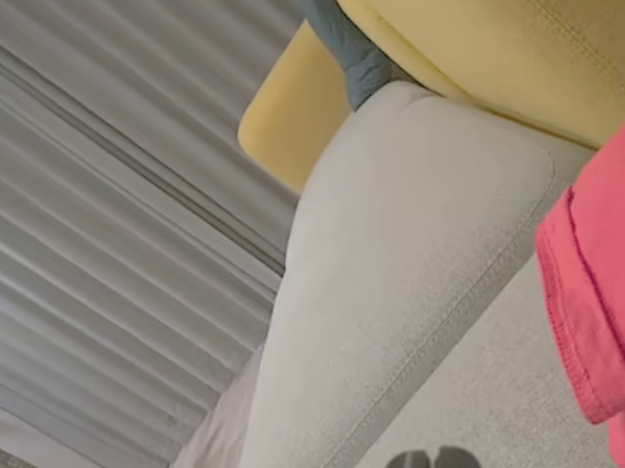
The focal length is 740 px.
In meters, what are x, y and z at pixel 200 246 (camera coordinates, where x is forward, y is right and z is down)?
(4.059, -0.569, 0.080)

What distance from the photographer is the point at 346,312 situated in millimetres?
821

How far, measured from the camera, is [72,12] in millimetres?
3865

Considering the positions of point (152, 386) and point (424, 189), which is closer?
point (424, 189)

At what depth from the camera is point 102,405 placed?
4274 mm

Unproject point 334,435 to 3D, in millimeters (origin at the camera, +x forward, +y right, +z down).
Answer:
(678, 18, 186)

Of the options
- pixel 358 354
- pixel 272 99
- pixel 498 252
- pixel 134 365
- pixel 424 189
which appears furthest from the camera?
pixel 134 365

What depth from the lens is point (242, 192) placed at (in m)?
3.996

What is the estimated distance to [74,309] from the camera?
4160mm

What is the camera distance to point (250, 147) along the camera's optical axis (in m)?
3.084

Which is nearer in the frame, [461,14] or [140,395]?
[461,14]

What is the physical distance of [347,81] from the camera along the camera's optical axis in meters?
2.604

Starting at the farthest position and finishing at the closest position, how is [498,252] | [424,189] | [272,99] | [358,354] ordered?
[272,99]
[424,189]
[358,354]
[498,252]

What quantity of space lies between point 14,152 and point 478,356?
3.937 m

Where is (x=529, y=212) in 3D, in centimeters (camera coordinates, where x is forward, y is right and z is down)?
(63.4, 18.4, -2.0)

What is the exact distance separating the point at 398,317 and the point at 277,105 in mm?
2354

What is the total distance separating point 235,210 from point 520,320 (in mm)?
3680

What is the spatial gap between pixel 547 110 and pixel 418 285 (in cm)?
20.3

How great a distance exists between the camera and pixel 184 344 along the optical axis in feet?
13.693

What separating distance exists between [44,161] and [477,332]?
384.5cm

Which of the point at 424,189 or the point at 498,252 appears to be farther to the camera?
the point at 424,189

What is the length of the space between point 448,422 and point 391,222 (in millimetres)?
583

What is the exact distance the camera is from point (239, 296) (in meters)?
4.105
